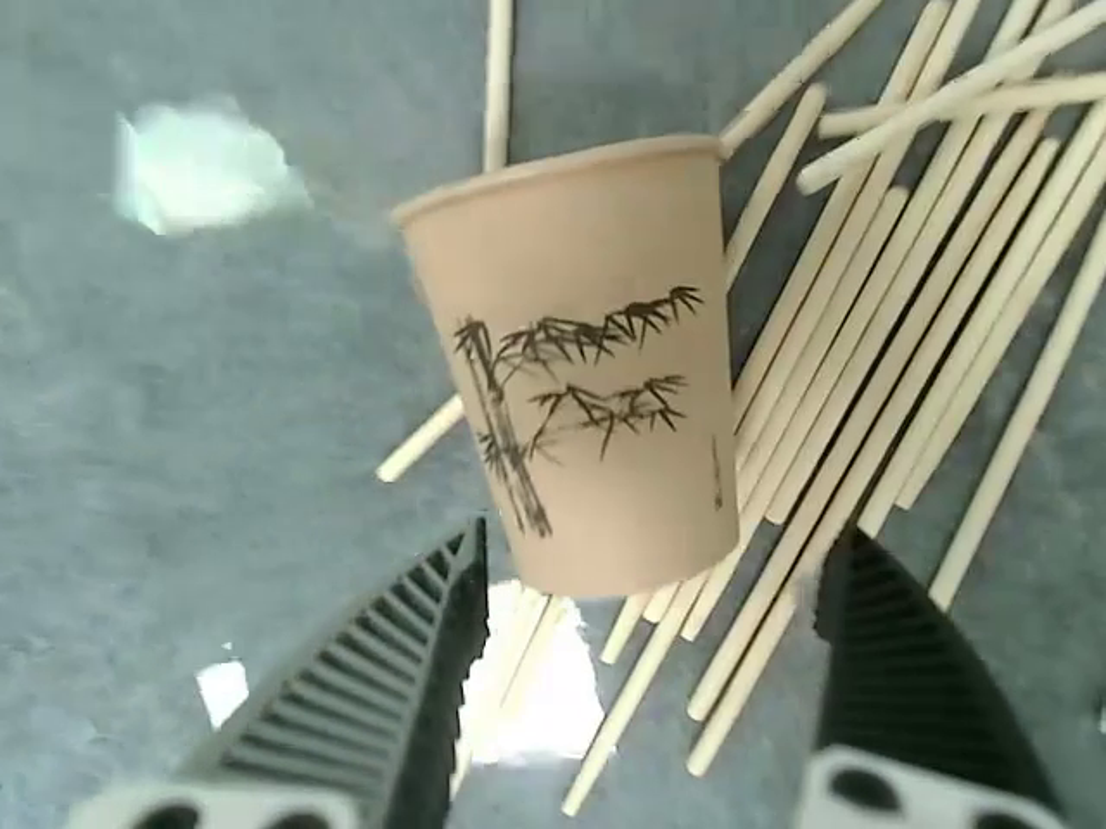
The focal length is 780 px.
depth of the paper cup The range from the camera to the paper cup is 13 centimetres.
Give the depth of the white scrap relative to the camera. The depth of the white scrap is 18 centimetres.
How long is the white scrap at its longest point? The actual length of the white scrap is close to 4 centimetres.
